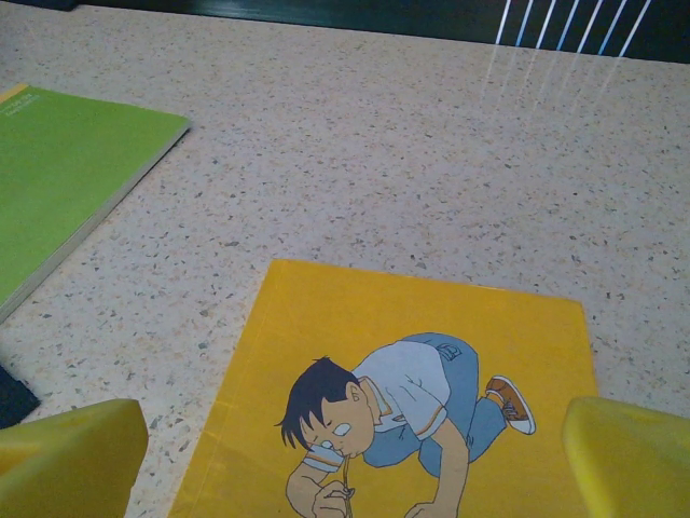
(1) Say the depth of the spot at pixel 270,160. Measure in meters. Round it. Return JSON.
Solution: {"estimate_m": 0.27}
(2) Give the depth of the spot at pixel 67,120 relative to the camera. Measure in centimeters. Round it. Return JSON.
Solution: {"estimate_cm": 29}
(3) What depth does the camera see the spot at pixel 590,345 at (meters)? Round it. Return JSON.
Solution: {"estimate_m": 0.19}
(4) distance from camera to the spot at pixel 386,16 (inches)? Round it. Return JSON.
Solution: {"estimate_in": 15}
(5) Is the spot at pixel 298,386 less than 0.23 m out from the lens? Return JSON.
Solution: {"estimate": true}
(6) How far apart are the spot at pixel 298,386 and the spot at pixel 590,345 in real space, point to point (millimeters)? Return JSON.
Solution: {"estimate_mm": 130}
